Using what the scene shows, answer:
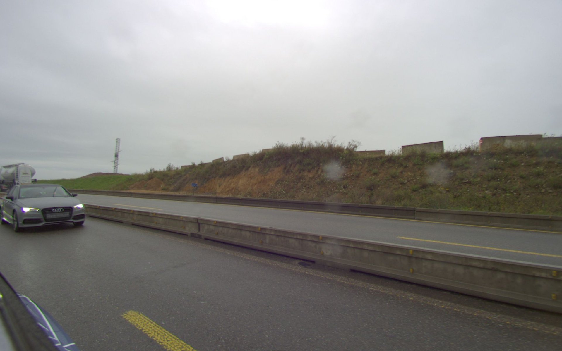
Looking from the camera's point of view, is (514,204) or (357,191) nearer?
(514,204)

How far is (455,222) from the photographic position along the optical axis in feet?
33.1

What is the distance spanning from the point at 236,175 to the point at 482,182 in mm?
20594

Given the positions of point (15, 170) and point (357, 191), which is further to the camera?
point (15, 170)

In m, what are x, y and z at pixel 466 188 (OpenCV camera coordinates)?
(9.92, 0.73, 15.29)

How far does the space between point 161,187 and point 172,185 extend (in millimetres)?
1490

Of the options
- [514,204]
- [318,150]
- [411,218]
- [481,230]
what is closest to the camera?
[481,230]

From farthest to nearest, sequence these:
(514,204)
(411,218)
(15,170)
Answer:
(15,170) > (514,204) > (411,218)

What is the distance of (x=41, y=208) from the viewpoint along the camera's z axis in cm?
937

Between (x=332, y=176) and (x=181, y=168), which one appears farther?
(x=181, y=168)

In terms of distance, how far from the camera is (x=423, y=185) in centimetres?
1655

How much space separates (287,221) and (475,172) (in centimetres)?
1195

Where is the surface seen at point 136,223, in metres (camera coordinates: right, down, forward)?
(-4.61, 1.58, 9.60)

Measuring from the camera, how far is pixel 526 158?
1525 cm

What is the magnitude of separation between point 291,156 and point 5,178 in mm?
47131

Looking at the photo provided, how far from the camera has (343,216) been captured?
38.7 ft

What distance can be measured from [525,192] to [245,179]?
20.9m

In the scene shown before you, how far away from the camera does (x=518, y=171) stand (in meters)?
14.8

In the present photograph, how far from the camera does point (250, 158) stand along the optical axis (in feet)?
95.0

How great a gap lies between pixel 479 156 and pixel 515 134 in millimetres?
7268

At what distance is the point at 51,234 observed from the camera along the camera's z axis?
840 centimetres

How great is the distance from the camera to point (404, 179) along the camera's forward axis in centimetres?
1773

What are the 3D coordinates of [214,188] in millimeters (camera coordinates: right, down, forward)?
(-7045, 1511, 33120)
